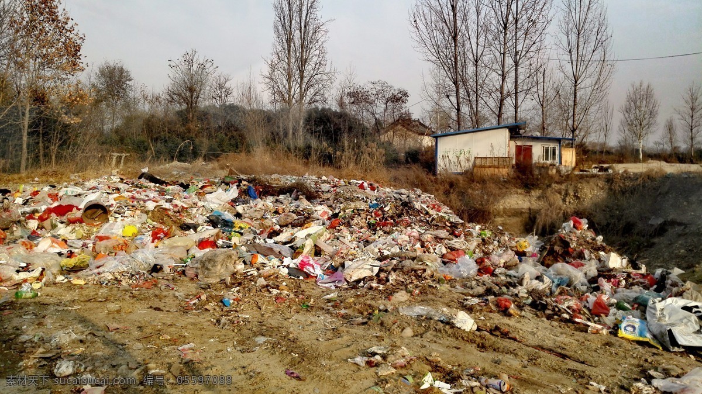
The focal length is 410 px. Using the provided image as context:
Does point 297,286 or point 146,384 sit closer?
point 146,384

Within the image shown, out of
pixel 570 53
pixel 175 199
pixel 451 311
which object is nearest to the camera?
pixel 451 311

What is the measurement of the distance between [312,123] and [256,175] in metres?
9.32

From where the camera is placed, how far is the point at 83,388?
2441 mm

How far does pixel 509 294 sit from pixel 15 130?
48.2 ft

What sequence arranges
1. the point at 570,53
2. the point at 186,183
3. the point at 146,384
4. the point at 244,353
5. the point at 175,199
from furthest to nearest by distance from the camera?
the point at 570,53, the point at 186,183, the point at 175,199, the point at 244,353, the point at 146,384

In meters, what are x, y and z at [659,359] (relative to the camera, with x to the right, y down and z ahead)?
(2.60, 1.37, 3.44)

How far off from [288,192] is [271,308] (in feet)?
20.4

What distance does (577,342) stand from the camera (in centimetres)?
374

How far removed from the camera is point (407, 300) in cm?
461

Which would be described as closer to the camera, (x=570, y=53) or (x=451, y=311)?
(x=451, y=311)

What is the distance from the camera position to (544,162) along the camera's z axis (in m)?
14.9

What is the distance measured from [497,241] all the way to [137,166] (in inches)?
508

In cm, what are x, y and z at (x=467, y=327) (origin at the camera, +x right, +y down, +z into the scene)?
(108, 121, 380)

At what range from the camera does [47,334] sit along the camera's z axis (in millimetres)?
3117

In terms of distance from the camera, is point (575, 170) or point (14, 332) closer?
point (14, 332)

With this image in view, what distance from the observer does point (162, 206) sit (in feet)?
24.8

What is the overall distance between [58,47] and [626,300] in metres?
15.2

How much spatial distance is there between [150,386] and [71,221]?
16.0 ft

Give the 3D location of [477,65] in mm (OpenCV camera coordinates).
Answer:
(6025, -6305, 19500)

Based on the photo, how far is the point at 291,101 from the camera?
20453mm

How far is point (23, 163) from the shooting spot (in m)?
12.1

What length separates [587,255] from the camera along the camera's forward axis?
689 cm
